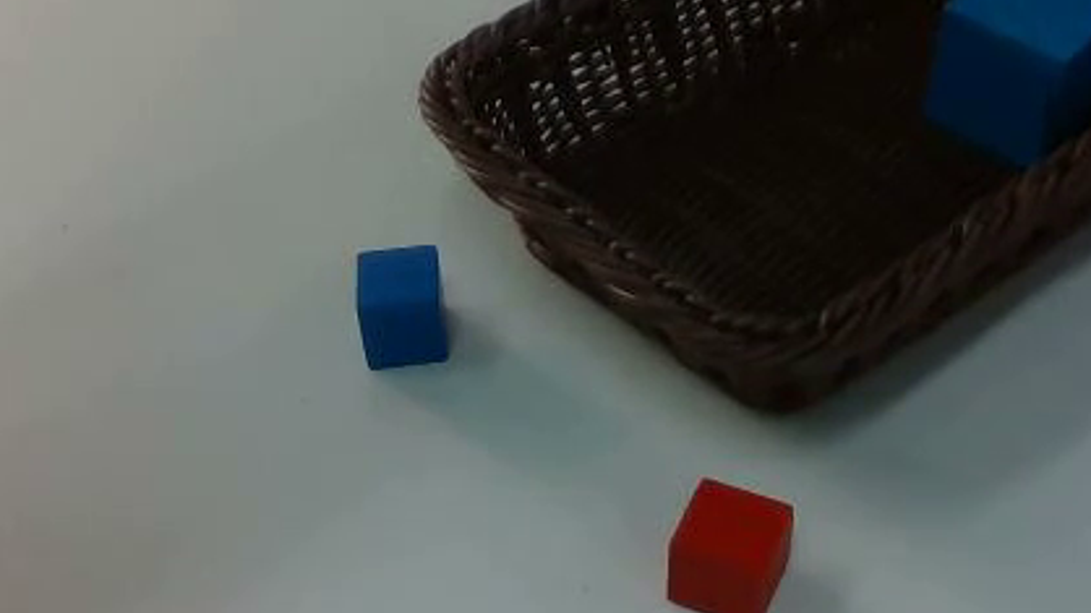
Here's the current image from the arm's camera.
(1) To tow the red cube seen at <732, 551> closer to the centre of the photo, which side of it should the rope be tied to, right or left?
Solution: left
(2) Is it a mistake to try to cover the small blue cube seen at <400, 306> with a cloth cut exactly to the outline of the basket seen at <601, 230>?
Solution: no
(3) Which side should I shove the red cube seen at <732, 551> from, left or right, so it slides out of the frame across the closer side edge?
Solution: left
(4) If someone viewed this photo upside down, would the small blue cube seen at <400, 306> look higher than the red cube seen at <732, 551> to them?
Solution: no
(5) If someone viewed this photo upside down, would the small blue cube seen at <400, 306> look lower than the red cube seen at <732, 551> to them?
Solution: yes
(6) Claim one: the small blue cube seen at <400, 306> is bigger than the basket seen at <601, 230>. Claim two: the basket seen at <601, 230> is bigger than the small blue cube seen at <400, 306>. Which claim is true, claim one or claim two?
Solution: claim two
